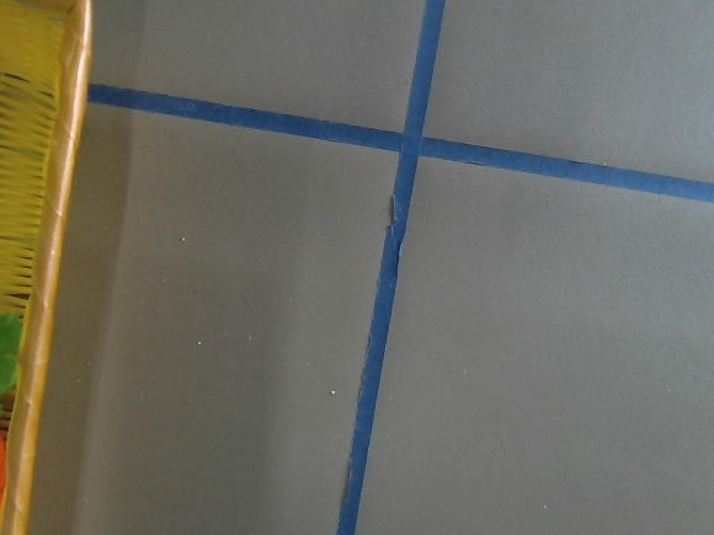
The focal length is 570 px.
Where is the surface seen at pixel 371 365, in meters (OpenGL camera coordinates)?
(0.008, -0.054, -0.315)

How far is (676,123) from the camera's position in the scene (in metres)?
0.301

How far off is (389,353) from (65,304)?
177 millimetres

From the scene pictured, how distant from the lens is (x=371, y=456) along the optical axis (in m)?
0.320

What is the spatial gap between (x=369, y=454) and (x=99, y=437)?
150 millimetres

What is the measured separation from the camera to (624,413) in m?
0.317

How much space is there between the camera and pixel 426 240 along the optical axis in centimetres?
30.8

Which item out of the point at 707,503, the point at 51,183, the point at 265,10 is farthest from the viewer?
the point at 707,503

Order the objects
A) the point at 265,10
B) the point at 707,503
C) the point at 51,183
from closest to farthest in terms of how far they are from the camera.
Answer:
the point at 51,183 → the point at 265,10 → the point at 707,503

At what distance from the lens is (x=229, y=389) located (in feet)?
1.036

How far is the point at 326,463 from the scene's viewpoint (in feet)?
1.050

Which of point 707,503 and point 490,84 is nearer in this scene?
point 490,84

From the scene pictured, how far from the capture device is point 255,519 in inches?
12.72

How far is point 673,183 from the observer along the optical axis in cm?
30.4

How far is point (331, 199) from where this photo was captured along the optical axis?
306 mm

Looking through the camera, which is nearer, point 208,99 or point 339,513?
point 208,99

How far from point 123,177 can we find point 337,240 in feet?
0.388

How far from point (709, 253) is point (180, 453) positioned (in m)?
0.312

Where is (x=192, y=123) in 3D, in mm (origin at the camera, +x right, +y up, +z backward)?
(-87, 76, -301)

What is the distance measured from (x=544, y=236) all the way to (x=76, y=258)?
0.252 meters

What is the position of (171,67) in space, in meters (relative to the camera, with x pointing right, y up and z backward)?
(-0.097, 0.105, -0.299)

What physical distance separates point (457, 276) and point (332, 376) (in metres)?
0.088

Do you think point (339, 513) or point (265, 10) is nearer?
point (265, 10)
